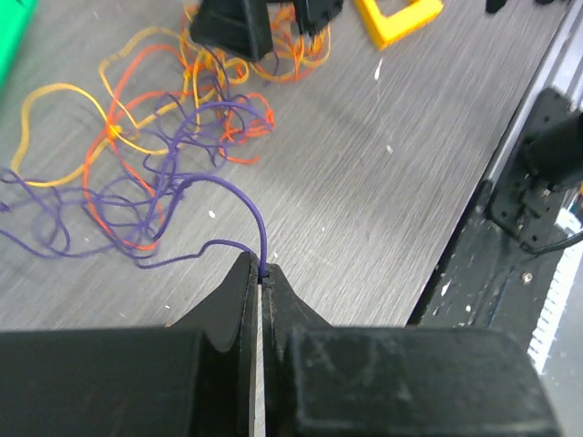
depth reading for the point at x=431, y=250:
37.4 cm.
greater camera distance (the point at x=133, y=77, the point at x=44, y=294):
The point at x=133, y=77.
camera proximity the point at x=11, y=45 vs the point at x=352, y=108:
The point at x=11, y=45.
